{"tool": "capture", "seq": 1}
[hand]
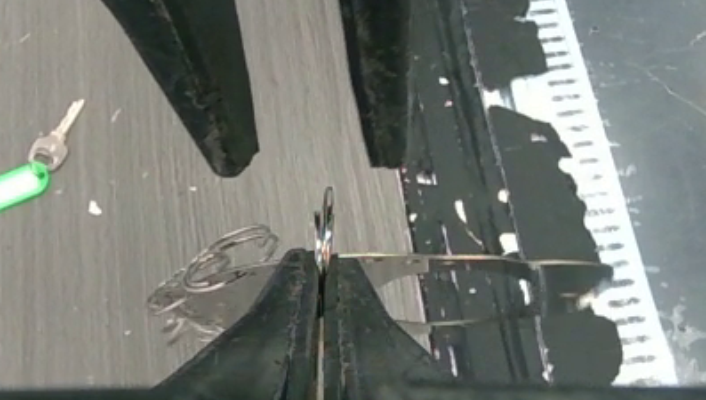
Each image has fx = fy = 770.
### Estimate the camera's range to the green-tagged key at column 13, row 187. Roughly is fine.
About 48 cm.

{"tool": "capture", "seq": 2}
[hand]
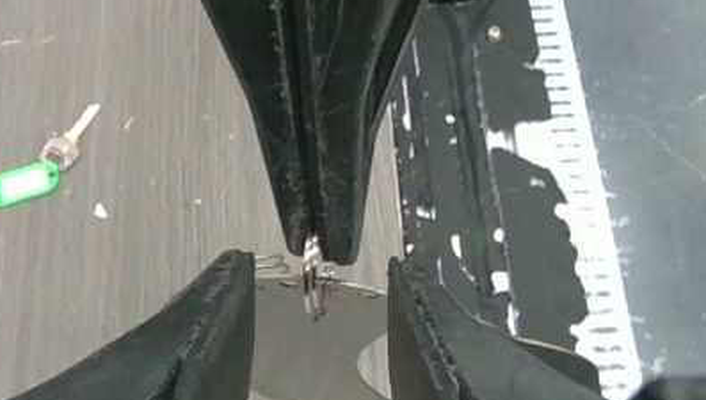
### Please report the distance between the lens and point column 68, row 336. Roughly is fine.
That's 46 cm.

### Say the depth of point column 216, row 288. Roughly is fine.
Its depth is about 12 cm.

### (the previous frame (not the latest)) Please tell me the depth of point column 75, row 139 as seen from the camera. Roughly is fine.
Approximately 49 cm.

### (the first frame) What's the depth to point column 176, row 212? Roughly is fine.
47 cm from the camera.

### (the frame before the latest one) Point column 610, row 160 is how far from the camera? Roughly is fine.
I'd estimate 47 cm.

